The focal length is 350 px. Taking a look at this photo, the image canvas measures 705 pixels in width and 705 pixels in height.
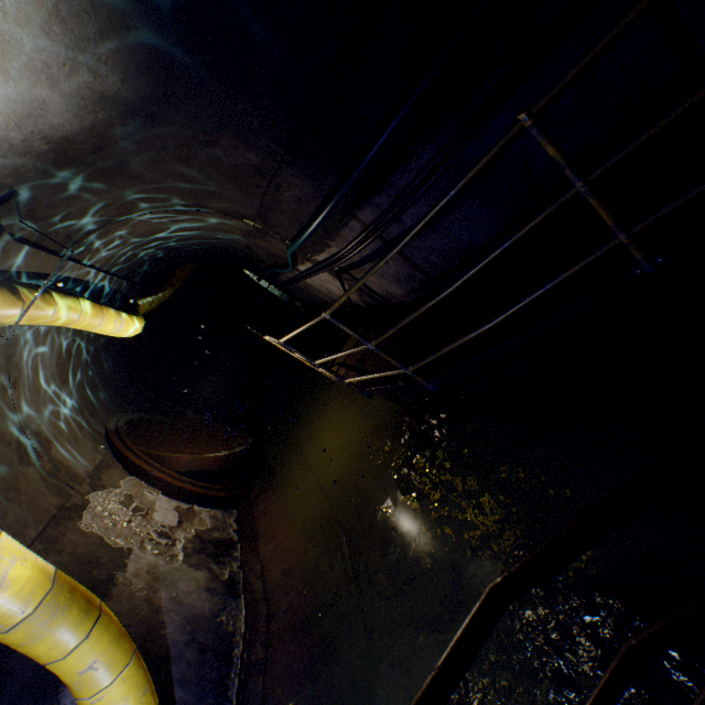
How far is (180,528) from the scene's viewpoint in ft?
17.6

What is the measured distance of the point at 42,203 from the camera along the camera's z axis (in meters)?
3.25

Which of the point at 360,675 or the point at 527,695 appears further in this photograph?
the point at 360,675

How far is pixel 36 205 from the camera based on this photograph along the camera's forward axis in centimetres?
323

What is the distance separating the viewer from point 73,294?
4230 millimetres

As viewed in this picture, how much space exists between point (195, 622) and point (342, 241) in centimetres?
475

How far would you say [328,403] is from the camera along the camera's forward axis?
7957mm

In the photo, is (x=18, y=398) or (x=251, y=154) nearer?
(x=251, y=154)

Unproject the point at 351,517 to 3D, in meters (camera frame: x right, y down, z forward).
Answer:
(-0.01, 2.33, 4.98)

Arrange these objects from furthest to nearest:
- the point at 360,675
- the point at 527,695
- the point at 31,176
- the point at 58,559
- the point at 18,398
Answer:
the point at 18,398
the point at 58,559
the point at 360,675
the point at 31,176
the point at 527,695

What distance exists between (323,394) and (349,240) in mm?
4996

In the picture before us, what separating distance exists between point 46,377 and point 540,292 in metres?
6.48

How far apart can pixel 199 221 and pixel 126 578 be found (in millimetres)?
4772

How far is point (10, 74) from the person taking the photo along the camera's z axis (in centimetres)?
215

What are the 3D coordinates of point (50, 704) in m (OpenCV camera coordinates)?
(-2.49, 2.89, 2.90)

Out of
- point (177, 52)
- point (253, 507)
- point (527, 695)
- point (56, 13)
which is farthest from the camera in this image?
point (253, 507)

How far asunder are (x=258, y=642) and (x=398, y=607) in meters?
1.93

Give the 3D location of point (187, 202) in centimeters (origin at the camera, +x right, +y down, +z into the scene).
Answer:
(-208, -190, 446)

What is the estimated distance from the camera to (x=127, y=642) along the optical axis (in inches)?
109

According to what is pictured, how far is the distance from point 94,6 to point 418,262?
321cm

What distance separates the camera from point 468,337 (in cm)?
285

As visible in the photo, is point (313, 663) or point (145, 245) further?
point (145, 245)

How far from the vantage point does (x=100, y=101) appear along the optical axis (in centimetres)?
260
